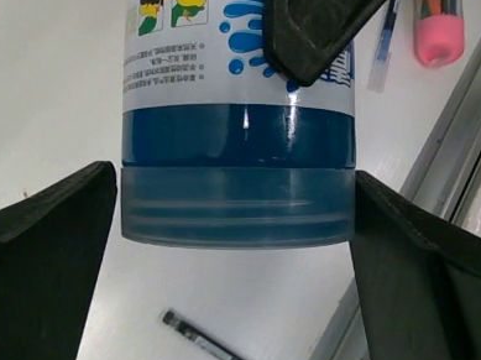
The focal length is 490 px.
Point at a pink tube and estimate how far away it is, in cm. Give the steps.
Pixel: (439, 31)
Edges: (419, 0), (460, 0)
Size in the image = 460 − 419 = 41 px
True size ≈ 3.7 cm
Depth = focal length × true size / size in the image = 490 × 3.7 / 41 = 44.2 cm
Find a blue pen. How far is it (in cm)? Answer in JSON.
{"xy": [378, 69], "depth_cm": 46.0}
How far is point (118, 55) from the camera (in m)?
0.400
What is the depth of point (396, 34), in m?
0.476
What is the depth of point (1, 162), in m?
0.357
